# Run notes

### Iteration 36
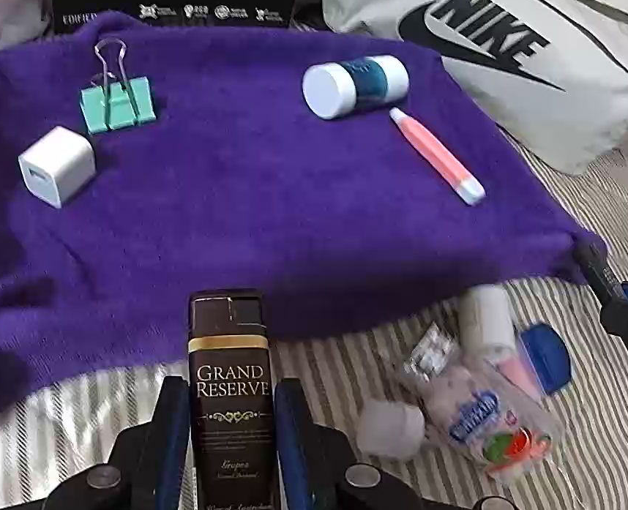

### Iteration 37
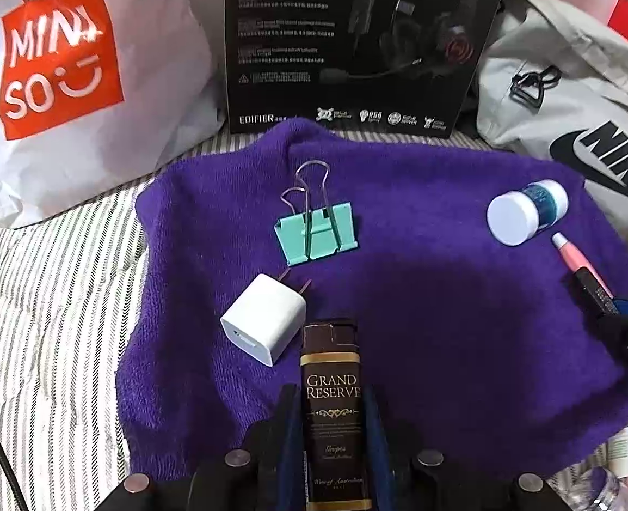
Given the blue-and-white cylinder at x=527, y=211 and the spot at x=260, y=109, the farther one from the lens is the spot at x=260, y=109.
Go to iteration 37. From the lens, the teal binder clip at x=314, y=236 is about 18.1 cm away.
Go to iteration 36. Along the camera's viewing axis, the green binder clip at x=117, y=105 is 23.3 cm out.
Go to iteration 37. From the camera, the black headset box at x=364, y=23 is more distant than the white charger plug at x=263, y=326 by 7.2 cm.
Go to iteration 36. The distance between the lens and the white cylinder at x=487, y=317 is 20.6 cm.
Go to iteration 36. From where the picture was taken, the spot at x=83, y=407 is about 15.3 cm away.
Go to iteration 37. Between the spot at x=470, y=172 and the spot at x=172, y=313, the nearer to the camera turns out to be the spot at x=172, y=313.
